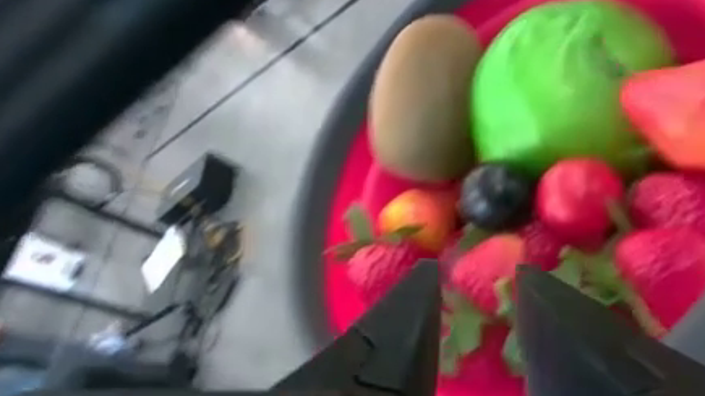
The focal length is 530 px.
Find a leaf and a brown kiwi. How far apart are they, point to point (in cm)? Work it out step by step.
Leaf: at (357, 219), depth ≈ 21.0 cm
Brown kiwi: at (418, 119), depth ≈ 20.9 cm
Difference across the image ≈ 4.7 cm
Depth difference = 21.0 − 20.9 = 0.1 cm
Distance = √(difference across the image² + depth difference²) = √(4.7² + 0.1²) = 4.7 cm
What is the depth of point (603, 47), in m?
0.167
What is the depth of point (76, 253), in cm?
360.4
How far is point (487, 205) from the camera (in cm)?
16.5
